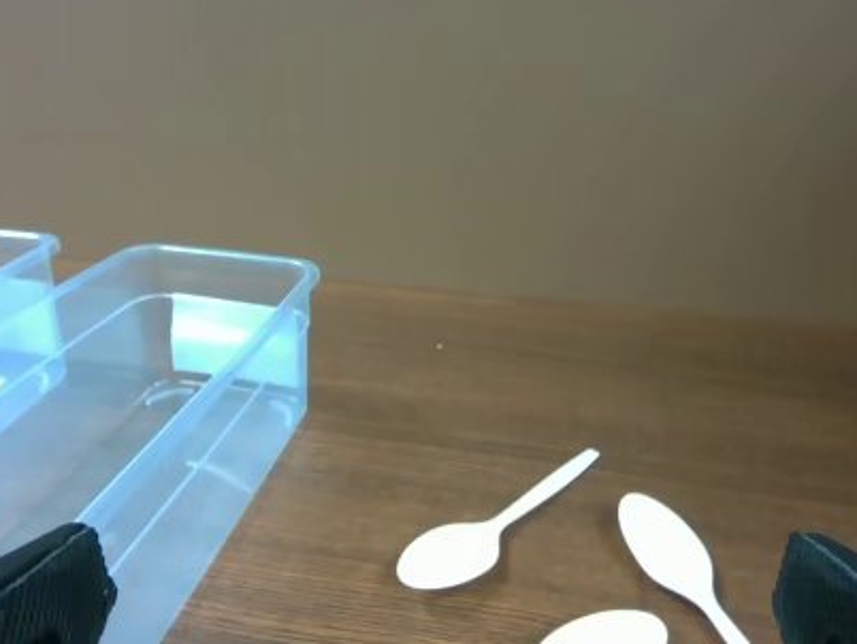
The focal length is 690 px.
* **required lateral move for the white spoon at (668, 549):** right
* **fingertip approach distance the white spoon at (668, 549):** 19 centimeters
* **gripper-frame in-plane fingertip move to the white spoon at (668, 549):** right: 11 centimeters, down: 18 centimeters
